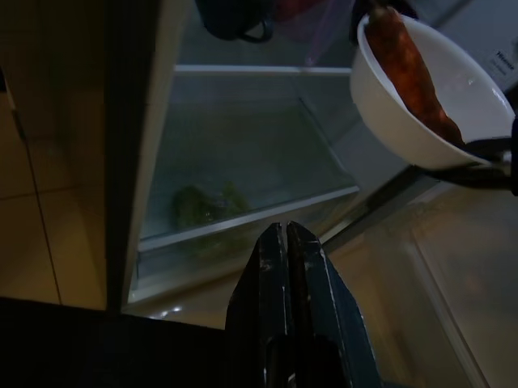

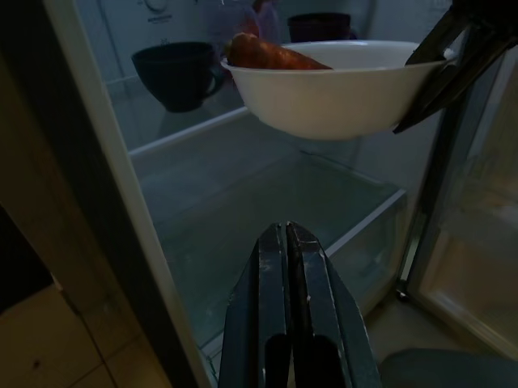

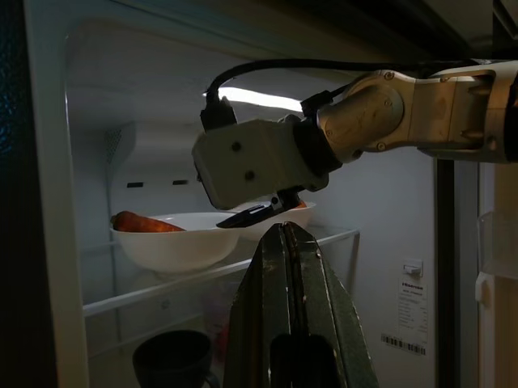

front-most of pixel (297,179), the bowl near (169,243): Pixel (297,179)
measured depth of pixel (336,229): 58.5 centimetres
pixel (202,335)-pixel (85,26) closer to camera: Pixel (85,26)
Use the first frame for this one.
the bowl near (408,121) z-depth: 25.7 centimetres
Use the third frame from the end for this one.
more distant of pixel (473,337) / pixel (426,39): Pixel (473,337)
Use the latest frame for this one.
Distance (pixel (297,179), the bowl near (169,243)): 16.6 centimetres
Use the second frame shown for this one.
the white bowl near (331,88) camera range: 17.7 centimetres
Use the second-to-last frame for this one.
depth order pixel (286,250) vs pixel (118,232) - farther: Pixel (118,232)
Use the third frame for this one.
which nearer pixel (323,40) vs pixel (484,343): Pixel (323,40)
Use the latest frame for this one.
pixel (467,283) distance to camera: 45.1 centimetres
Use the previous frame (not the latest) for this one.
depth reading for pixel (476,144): 46.5 centimetres
